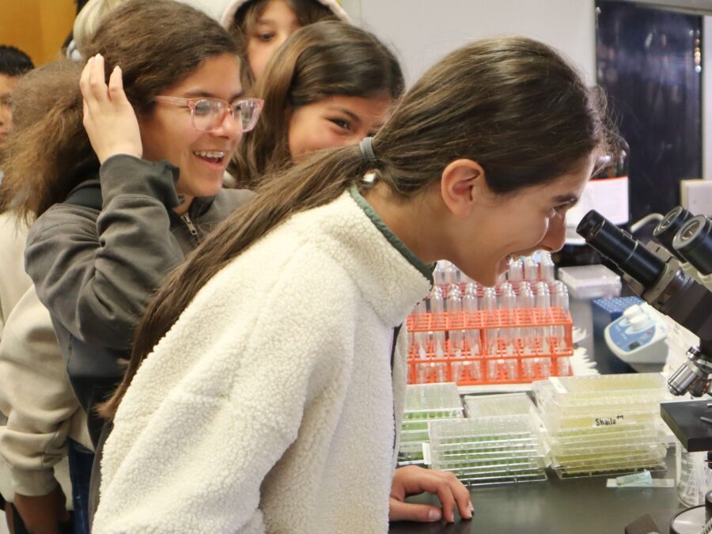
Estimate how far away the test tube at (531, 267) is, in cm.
249.0
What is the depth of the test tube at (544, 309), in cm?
220.9
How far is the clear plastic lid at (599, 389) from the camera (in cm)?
168.6
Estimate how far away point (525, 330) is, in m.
2.235
